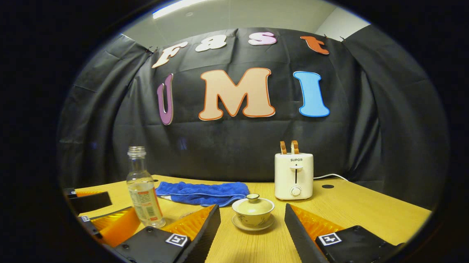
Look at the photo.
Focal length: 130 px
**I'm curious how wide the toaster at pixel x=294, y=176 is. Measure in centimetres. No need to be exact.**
about 13 centimetres

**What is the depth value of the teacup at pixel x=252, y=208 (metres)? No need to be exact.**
about 0.24 metres

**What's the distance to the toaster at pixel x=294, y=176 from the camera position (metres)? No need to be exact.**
about 0.40 metres

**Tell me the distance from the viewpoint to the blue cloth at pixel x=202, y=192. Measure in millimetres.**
about 402 millimetres

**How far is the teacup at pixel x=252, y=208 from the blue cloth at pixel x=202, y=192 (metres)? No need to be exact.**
about 0.24 metres

